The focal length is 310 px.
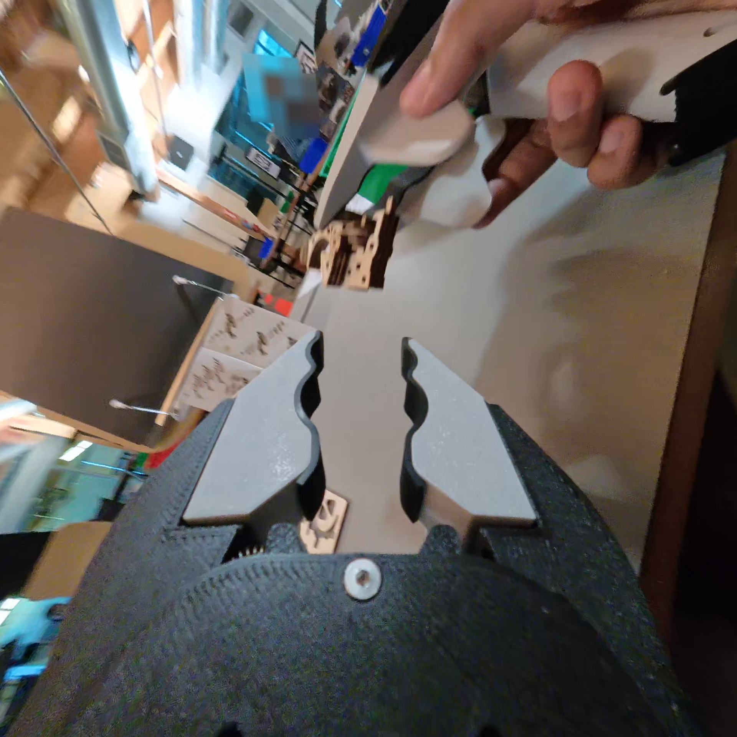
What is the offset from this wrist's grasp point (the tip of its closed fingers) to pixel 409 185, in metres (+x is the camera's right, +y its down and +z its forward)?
(0.023, -0.087, 0.019)

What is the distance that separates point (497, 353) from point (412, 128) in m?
0.123

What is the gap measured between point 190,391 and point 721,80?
53.9cm

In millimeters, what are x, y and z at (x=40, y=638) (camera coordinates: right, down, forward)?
(-3274, 2699, 3090)

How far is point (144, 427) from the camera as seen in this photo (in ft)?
1.522

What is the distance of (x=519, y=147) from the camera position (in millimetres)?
154

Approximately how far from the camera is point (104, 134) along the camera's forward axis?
3.805m

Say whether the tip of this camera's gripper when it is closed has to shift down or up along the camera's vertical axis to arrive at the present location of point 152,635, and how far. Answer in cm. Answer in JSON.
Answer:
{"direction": "down", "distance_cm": 5.2}

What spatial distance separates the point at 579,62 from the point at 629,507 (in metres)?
0.149

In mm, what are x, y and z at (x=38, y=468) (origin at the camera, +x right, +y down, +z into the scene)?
(-4715, 1431, 4424)

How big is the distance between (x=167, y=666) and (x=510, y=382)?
0.557ft

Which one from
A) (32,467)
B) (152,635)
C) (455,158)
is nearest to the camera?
(152,635)

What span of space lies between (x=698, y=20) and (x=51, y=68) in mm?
5569

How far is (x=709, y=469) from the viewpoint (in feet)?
0.328

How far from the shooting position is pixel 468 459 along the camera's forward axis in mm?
75

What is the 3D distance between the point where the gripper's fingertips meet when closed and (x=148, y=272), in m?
0.514

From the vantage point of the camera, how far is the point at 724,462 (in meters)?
0.098

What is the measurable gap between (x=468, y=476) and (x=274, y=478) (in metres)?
0.044

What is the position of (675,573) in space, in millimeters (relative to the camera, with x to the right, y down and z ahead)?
(96, 64, 97)

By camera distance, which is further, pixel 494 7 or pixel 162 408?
pixel 162 408

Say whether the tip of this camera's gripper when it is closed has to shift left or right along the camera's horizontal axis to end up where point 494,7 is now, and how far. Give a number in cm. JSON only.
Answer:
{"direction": "right", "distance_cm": 4.1}

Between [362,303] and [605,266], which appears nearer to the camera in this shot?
[605,266]

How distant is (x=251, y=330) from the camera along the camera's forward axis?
483 mm

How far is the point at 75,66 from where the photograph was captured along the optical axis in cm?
334.5

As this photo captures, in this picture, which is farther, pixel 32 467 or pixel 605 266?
pixel 32 467

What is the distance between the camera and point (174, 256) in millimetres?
507

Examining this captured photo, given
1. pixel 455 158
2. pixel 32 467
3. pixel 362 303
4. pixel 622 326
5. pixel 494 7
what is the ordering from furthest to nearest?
pixel 32 467 > pixel 362 303 > pixel 455 158 > pixel 622 326 > pixel 494 7
